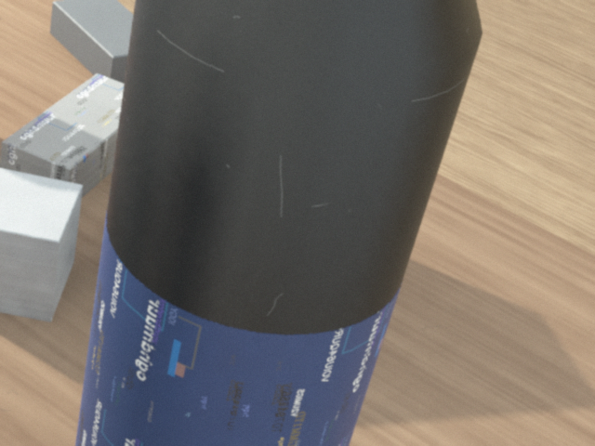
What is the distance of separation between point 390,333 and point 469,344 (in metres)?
0.040

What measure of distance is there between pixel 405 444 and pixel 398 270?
0.204m

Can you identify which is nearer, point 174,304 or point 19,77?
point 174,304

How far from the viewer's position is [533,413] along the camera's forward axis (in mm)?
531

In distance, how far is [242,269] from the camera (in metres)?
0.287

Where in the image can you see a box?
(70, 137)

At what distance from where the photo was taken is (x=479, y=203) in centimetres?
67.4

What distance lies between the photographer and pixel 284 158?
0.878ft

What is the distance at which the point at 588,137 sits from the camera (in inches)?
105.85

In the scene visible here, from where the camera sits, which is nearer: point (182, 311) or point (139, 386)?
point (182, 311)

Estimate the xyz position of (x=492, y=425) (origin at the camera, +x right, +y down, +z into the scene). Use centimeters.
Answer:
(8.8, 9.2, 51.9)

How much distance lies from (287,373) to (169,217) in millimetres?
55

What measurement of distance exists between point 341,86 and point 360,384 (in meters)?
0.110

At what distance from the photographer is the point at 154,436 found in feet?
1.069

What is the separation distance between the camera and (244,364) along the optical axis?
0.304 metres

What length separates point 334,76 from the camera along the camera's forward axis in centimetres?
25.5

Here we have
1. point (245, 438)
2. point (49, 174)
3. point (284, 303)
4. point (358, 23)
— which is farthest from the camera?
point (49, 174)

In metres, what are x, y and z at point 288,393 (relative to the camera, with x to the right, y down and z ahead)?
(-0.002, 0.047, 0.313)
